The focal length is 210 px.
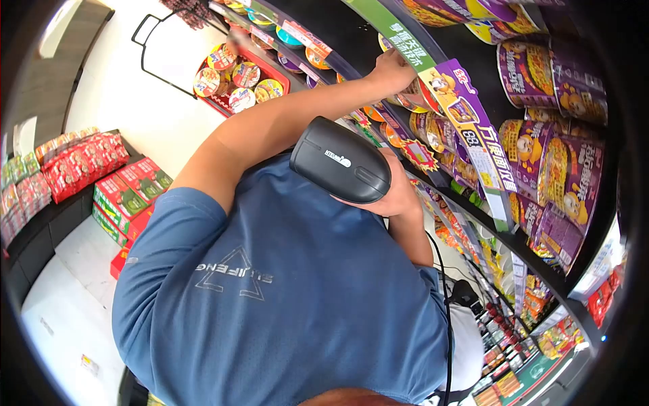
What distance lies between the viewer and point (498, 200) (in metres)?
0.29

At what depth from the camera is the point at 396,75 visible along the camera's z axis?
0.26 meters

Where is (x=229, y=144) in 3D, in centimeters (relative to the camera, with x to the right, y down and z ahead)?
(-10.8, -6.5, 23.4)

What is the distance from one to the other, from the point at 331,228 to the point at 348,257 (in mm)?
45

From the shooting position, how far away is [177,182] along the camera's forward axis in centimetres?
20.9

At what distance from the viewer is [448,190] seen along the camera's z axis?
579mm

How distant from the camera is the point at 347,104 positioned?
271mm

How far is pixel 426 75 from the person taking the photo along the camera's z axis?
0.21 metres

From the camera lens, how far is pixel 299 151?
195 millimetres

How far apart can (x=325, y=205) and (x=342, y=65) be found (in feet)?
1.20

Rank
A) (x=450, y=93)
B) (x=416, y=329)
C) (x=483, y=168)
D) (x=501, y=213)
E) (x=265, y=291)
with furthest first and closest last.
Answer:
(x=501, y=213) → (x=483, y=168) → (x=450, y=93) → (x=416, y=329) → (x=265, y=291)

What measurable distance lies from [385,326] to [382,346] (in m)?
0.02

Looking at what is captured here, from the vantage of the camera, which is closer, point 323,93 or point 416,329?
point 416,329

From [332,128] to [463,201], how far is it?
54.5 cm

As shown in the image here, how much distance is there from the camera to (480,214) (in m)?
0.45

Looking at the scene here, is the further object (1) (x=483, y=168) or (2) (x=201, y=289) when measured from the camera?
(1) (x=483, y=168)

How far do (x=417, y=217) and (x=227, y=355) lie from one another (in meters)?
0.29

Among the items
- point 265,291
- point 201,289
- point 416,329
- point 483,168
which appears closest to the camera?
point 201,289

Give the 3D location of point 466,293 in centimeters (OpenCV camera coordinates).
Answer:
(61.0, 39.4, 61.8)

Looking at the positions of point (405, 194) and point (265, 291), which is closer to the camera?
point (265, 291)

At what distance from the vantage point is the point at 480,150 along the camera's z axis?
0.797 ft

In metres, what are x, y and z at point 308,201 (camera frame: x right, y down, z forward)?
(-0.011, 0.006, 0.282)

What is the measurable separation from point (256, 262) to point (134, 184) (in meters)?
1.20
